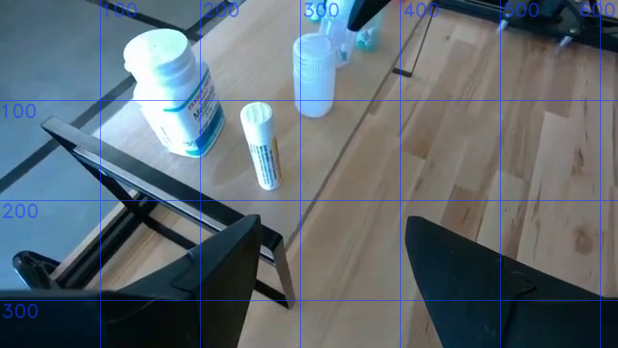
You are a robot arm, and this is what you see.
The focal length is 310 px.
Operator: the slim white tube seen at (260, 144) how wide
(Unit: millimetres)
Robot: about 16 mm
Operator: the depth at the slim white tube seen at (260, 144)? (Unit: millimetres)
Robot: about 183 mm
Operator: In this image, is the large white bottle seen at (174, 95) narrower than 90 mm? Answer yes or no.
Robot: yes
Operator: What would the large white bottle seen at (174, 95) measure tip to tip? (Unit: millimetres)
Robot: about 90 mm
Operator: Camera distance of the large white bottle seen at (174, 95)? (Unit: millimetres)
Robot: about 194 mm
